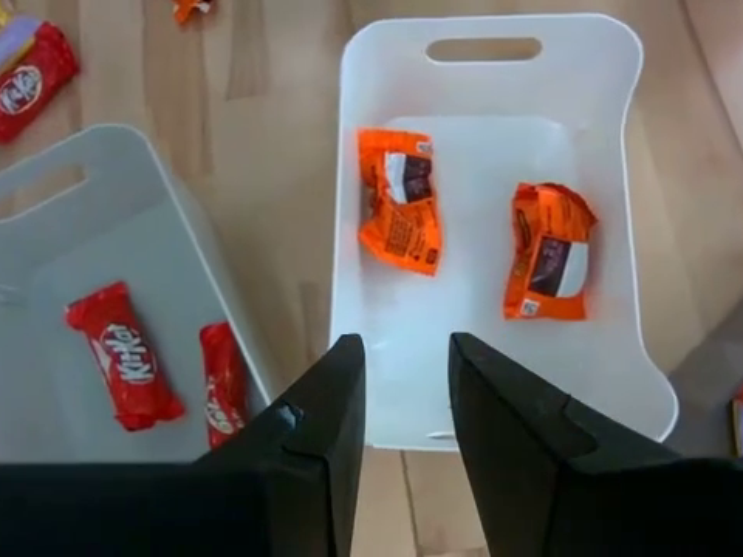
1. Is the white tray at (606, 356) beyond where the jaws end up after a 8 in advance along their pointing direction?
No
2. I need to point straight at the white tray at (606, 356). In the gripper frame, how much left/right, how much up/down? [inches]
4.1 in right, then 2.7 in down
